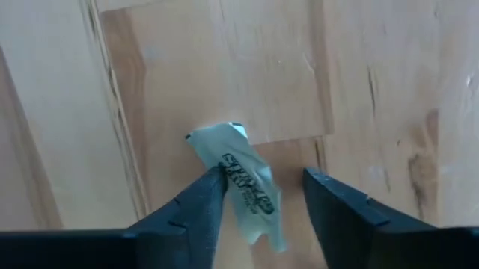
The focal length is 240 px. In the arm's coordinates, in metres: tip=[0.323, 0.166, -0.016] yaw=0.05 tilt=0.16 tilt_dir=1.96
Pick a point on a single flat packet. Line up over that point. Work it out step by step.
Single flat packet: at (243, 190)
Where the gripper would land: (267, 175)
Error right in the picture ≈ -0.010 m
Error up in the picture ≈ -0.001 m
Picture right, in the arm's axes = (cos(yaw), sin(yaw)) = (cos(0.05), sin(0.05)) = (0.999, 0.050)
Picture up, in the arm's axes = (-sin(yaw), cos(yaw)) = (-0.050, 0.999)
Move = error right · picture right + error up · picture up = -0.010 · (0.999, 0.050) + (-0.001) · (-0.050, 0.999) = (-0.010, -0.001) m
Goal = tip + move = (0.323, 0.166) + (-0.010, -0.001) = (0.313, 0.165) m
Length of the move = √((-0.010)² + (-0.001)²) = 0.010 m
Lined up to begin with (within 0.02 m)? 0.010 < 0.02, so yes
